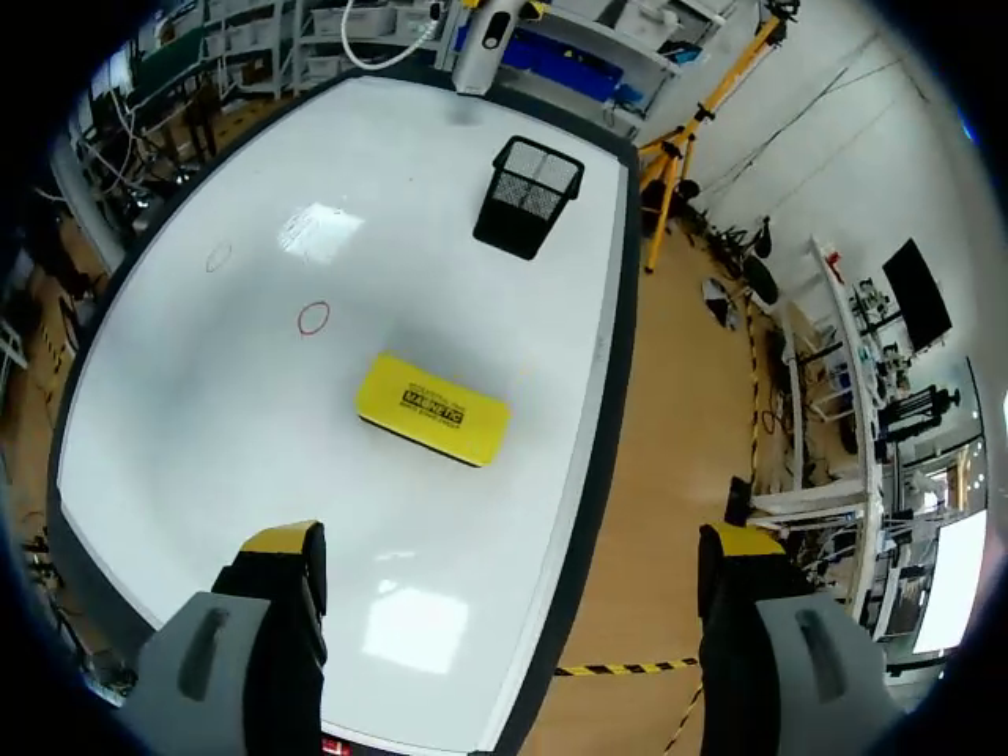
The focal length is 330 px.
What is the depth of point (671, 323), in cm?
152.6
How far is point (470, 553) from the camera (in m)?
0.230
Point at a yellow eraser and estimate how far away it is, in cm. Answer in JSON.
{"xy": [411, 402], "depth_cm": 22.8}
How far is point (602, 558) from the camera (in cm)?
104.6
